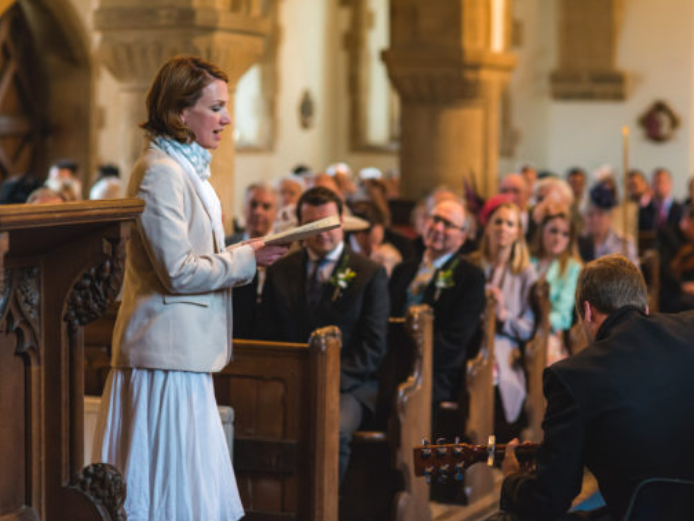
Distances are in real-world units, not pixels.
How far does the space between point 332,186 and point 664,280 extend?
3.32 m

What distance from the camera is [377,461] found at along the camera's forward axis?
6.19m

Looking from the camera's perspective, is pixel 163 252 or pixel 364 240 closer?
pixel 163 252

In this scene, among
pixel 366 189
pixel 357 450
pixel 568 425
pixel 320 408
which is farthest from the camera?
pixel 366 189

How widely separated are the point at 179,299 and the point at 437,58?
292 inches

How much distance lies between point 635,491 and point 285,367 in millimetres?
1946

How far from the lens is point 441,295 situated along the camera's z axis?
6.37 meters

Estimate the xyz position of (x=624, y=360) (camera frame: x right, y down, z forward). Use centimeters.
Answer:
(68, 24, 334)

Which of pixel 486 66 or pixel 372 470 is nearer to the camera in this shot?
pixel 372 470

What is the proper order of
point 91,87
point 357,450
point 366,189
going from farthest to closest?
point 91,87 → point 366,189 → point 357,450

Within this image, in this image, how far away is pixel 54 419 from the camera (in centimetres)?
318

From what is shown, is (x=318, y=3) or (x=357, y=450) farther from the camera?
(x=318, y=3)

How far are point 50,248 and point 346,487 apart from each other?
350 cm

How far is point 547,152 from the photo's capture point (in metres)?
17.5

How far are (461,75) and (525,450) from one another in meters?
7.51

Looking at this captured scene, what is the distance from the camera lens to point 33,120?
12.8 meters

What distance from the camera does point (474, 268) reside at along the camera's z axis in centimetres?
634

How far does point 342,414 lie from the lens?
18.3 ft

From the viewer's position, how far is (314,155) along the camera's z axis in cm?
1726

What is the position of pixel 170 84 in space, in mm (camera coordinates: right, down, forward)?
(-472, -469, 3664)

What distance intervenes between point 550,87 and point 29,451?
1505 centimetres

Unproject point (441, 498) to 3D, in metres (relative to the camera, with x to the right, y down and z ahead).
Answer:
(0.44, 1.11, 6.38)

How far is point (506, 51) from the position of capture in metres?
11.3
